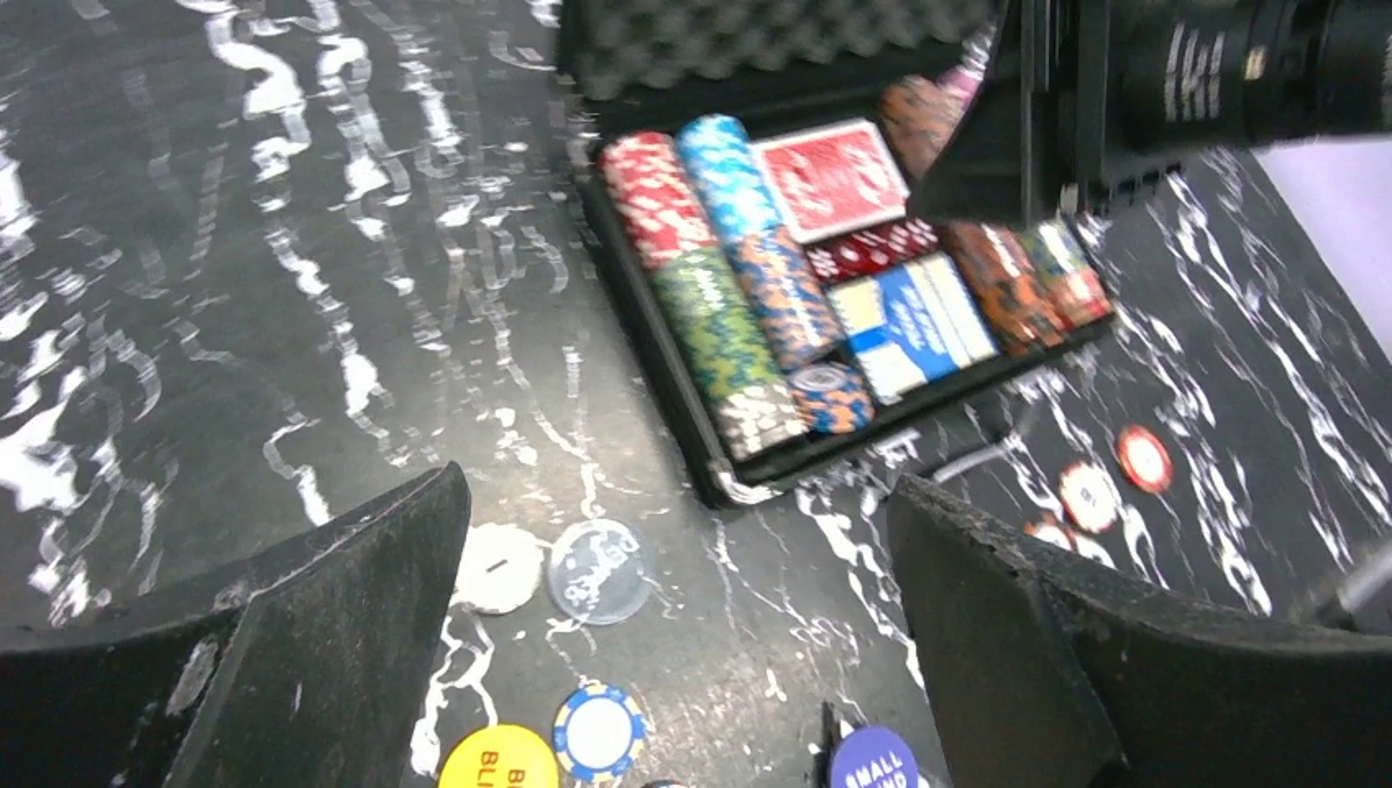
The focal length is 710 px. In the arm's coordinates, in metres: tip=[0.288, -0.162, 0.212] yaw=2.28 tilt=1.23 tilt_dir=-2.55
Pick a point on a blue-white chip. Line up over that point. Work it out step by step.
Blue-white chip: at (596, 734)
Spot straight below the gripper: (546, 573)
Offset right in the image ≈ 0.027 m
Offset up in the image ≈ -0.069 m
Image right, in the arm's axes = (cos(yaw), sin(yaw)) = (cos(2.28), sin(2.28)) = (-0.651, 0.759)
Image up, in the arm's axes = (-sin(yaw), cos(yaw)) = (-0.759, -0.651)
Move = offset right × image right + offset up × image up = 0.027 × (-0.651, 0.759) + (-0.069) × (-0.759, -0.651) = (0.035, 0.065) m
Goal = tip + move = (0.288, -0.162) + (0.035, 0.065) = (0.323, -0.097) m
Length of the move = √(0.035² + 0.065²) = 0.074 m
Lined up before the move (within 0.02 m)? 0.074 ≥ 0.02, so no
